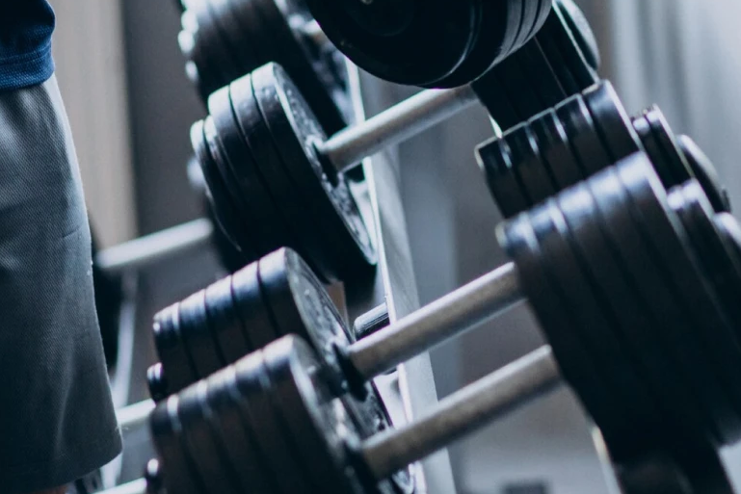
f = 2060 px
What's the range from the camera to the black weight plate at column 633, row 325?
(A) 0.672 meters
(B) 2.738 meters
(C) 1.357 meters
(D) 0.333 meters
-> C
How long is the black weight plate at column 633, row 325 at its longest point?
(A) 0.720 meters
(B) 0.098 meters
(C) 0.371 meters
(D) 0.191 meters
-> D
